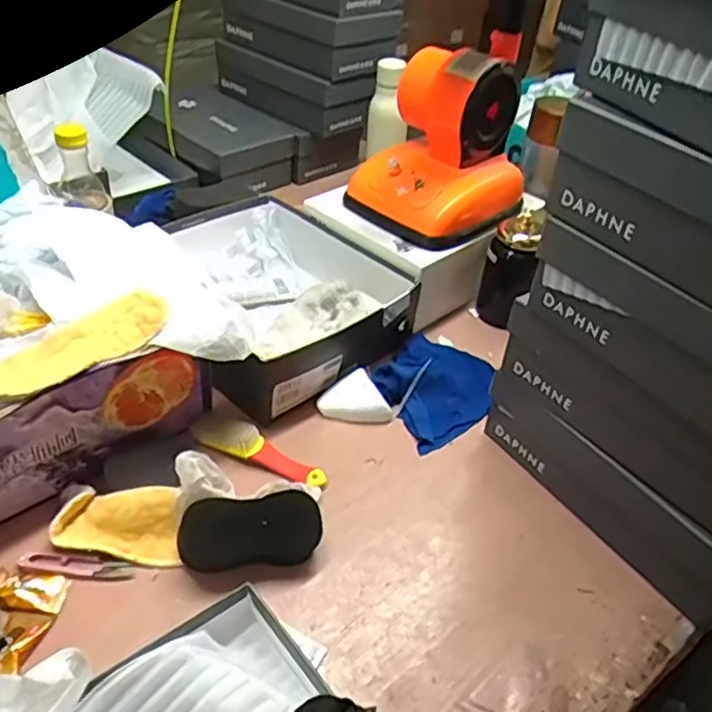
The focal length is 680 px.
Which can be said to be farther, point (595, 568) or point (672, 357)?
point (595, 568)

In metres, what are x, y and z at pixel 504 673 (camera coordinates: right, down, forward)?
(0.125, 0.267, 0.573)

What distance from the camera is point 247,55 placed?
47.04 inches

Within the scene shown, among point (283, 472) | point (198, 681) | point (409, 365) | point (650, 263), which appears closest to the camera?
point (198, 681)

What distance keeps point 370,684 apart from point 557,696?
15.4 centimetres

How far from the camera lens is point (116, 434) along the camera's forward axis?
67.7 centimetres

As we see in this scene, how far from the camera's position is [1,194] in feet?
2.541

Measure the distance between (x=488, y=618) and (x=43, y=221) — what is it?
0.584 metres

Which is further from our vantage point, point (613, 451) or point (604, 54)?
point (613, 451)

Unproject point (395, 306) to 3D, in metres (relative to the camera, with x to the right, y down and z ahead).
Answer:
(0.048, -0.059, 0.819)

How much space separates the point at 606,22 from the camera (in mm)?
498

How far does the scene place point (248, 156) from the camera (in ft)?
3.601

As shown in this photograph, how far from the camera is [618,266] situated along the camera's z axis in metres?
0.548

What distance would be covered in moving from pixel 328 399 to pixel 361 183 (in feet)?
1.026

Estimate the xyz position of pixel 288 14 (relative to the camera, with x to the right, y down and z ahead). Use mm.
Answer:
(-110, -556, 1106)

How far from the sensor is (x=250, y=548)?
627 millimetres

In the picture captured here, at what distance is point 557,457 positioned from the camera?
0.696 m

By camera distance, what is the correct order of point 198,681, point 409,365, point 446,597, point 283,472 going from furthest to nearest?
point 409,365, point 283,472, point 446,597, point 198,681

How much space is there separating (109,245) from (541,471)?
51.1cm

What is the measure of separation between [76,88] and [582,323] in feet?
2.829

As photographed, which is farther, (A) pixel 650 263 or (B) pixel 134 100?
(B) pixel 134 100

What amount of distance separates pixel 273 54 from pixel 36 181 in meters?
0.535

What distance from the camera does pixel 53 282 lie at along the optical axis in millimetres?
674
